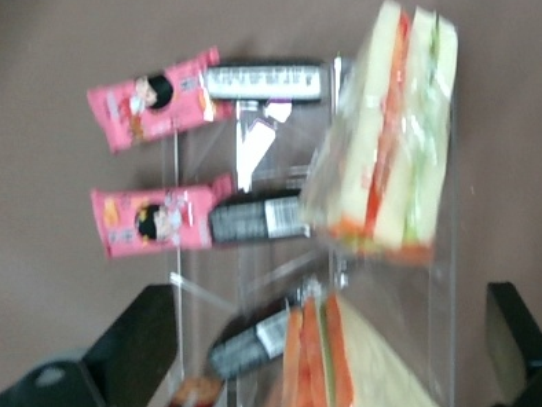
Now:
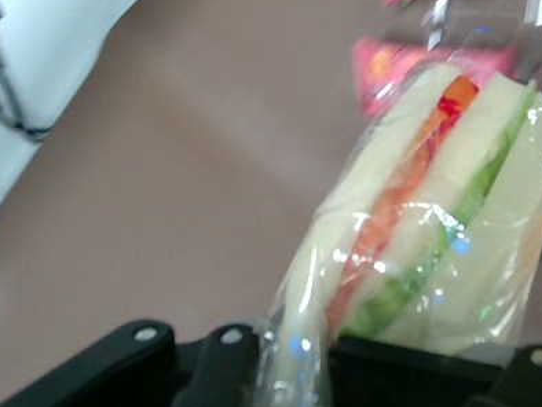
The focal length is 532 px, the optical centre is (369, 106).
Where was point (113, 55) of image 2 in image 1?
out of view
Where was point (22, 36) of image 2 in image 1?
out of view
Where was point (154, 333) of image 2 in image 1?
on the gripper
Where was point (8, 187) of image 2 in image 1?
out of view
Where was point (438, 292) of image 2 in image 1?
out of view
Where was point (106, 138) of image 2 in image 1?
out of view
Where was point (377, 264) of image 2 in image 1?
out of view
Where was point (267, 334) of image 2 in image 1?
on the gripper
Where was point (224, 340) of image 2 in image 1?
on the gripper
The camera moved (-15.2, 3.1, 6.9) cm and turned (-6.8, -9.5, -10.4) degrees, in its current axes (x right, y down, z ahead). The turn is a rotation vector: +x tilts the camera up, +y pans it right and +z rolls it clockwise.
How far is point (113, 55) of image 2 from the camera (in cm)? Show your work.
In image 1: out of view, so can't triangulate
Depth ≈ 53.0 cm
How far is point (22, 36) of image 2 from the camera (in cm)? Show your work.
In image 1: out of view, so can't triangulate
Depth ≈ 54.7 cm
